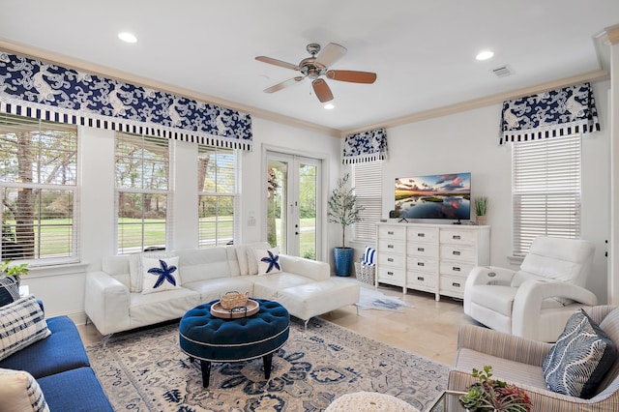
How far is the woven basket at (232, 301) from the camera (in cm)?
268.8
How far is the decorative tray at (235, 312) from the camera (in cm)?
260.7
